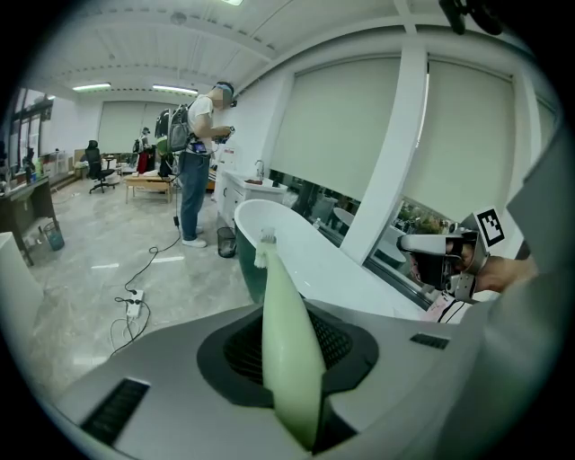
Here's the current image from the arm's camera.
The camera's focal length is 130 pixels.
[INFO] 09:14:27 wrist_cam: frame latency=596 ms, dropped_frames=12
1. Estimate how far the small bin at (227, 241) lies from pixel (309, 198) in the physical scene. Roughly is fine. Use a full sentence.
The actual distance between pixel (309, 198) and the small bin at (227, 241) is close to 4 ft.
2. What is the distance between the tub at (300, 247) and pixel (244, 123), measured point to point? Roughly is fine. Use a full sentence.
The real-world distance between the tub at (300, 247) and pixel (244, 123) is approximately 9 ft.
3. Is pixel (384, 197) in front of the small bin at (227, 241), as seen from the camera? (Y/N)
Y
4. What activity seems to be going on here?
Someone seems to be using or testing hand-held gripper equipment beside a bathtub, though the exact task isn't clear.
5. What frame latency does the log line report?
596 ms
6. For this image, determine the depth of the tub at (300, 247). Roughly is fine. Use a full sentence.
The tub at (300, 247) lies at roughly 4 ft from the camera.
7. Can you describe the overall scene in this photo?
This is a fisheye view of a bright, spacious room with a shiny grey floor, pale walls and large windows covered by light blinds. A bathtub stands by the windows, and a person wearing a backpack stands further back near a sink. A pale green gripper finger on a grey mount fills the foreground, and desks, a chair and other furniture are in the background.
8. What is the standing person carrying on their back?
A backpack is on the standing person's back.
